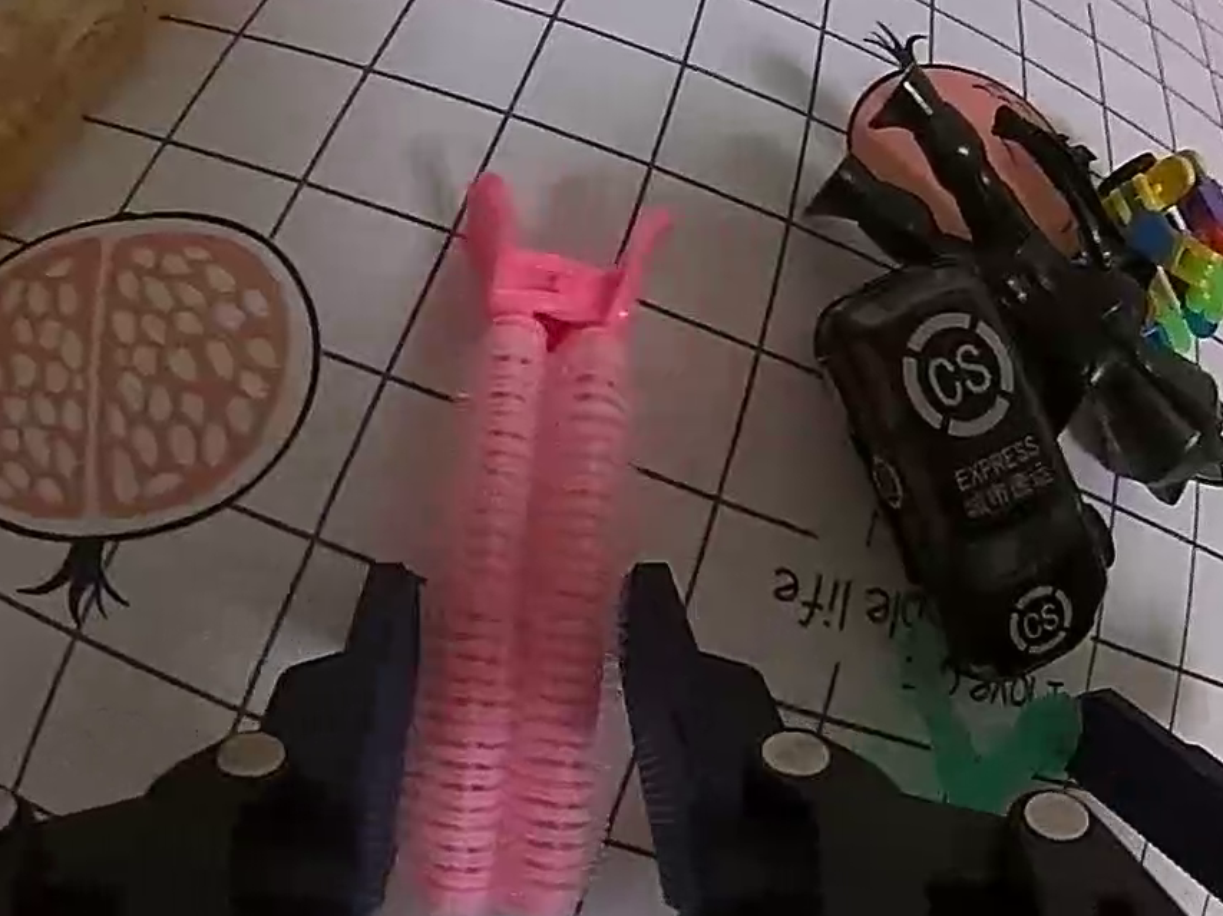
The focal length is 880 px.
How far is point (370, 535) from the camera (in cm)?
13.3
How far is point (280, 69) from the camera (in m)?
0.16
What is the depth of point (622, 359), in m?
0.13
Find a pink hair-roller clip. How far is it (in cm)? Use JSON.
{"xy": [525, 594], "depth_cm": 12.0}
